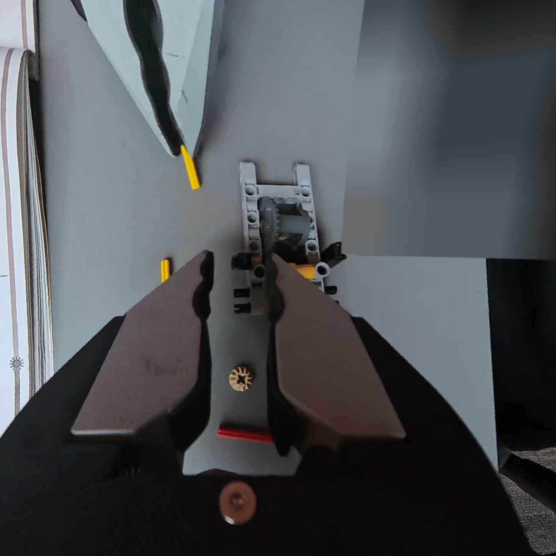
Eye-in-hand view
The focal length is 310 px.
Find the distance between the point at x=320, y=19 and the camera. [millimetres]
211
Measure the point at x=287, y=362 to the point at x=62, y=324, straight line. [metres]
0.130
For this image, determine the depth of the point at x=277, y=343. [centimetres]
8.6
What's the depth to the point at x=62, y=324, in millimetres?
145
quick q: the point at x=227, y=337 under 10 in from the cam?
yep
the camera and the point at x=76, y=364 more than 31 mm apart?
yep
